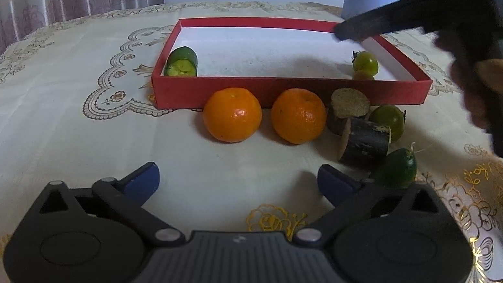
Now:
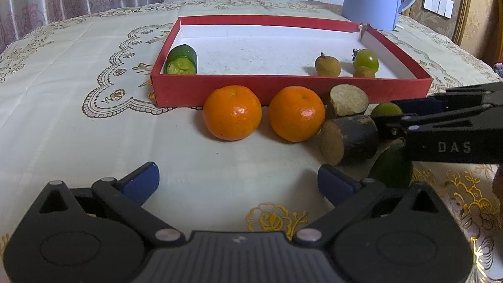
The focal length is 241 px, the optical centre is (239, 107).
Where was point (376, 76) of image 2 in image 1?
[376, 78]
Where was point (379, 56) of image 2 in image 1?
[379, 58]
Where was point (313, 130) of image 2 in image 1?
[315, 132]
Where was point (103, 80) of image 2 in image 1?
[104, 82]
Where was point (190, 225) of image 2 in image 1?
[190, 225]
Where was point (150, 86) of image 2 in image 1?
[150, 88]
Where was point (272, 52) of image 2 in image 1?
[272, 54]
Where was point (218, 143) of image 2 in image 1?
[218, 145]
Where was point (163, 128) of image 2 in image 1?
[164, 130]
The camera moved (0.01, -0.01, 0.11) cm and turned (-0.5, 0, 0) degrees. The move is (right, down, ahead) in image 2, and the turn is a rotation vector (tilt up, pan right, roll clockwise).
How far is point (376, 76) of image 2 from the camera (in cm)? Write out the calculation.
Match in image 1: (376, 78)
Lens distortion: too large to triangulate
Depth by eye ≈ 28.5 cm
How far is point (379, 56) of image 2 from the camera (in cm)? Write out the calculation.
Match in image 1: (379, 58)
Lens distortion: too large to triangulate
Depth by eye ≈ 33.2 cm
